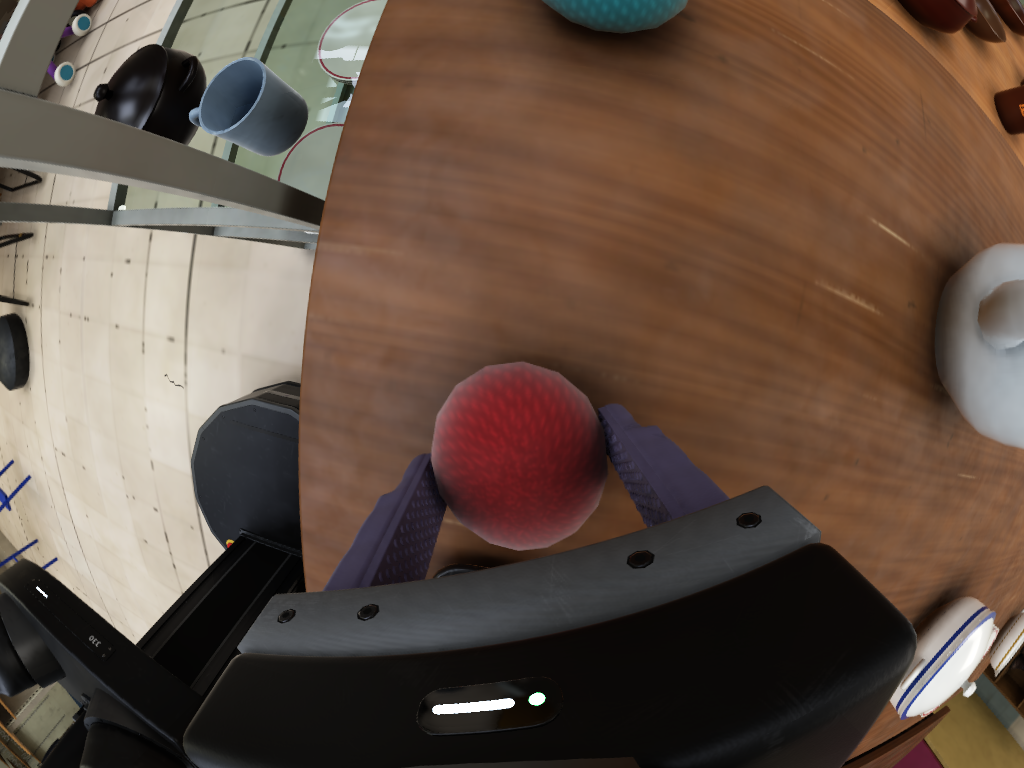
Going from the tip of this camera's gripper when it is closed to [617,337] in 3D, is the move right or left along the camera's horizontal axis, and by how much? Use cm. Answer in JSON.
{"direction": "right", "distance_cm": 4.8}

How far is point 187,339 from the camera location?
3.412 ft

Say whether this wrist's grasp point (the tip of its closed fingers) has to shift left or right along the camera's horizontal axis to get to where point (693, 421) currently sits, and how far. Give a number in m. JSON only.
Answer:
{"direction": "right", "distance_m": 0.094}

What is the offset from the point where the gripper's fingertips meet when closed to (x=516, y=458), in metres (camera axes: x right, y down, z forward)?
(-0.003, -0.006, -0.044)

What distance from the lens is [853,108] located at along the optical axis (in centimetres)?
15.7

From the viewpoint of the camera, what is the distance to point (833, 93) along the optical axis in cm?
15.6

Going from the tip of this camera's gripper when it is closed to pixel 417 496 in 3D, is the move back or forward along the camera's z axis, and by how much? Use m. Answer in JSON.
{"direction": "back", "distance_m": 0.037}

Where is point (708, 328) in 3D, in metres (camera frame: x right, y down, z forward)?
(0.102, -0.029, 0.193)

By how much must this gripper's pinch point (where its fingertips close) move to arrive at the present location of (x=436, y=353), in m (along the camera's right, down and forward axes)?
(-0.041, -0.047, 0.015)

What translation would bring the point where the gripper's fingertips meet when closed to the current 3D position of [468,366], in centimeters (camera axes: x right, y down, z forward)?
(-2.5, -4.1, 1.6)

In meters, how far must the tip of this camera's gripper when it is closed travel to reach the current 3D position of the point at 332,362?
0.108

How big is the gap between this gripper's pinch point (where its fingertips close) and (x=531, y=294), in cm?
7.5

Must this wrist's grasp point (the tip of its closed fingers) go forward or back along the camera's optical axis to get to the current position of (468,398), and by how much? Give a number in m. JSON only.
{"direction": "back", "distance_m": 0.031}

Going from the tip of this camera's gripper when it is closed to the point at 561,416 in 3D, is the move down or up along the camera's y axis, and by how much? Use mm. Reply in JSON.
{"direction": "up", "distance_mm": 20}

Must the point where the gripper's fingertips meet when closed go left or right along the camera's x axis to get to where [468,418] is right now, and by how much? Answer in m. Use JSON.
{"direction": "left", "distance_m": 0.020}

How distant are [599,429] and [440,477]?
0.215 feet

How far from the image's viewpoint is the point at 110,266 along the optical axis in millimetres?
976

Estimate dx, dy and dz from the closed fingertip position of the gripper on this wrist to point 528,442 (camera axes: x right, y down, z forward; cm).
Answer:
(0.2, -1.2, -4.3)

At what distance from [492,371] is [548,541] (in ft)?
0.235

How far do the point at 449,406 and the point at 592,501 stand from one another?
2.66 inches
